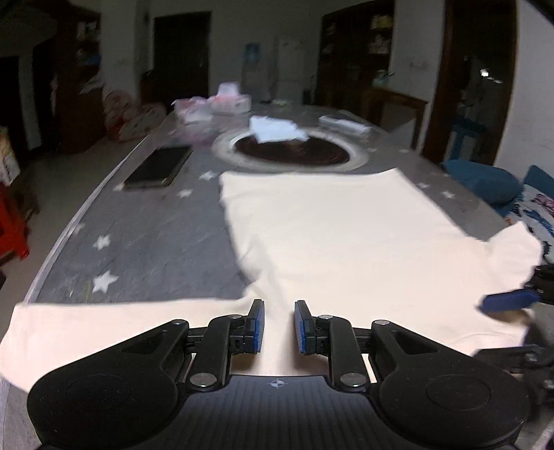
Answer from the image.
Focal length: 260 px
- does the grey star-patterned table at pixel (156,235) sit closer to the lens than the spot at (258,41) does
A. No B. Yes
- B
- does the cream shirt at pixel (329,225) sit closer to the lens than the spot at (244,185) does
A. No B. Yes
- B
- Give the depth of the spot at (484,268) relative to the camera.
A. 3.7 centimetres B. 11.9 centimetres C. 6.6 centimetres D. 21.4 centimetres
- D
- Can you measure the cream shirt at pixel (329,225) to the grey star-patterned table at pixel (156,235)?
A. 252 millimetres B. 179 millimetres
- B
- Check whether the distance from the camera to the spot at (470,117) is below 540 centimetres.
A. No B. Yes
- B
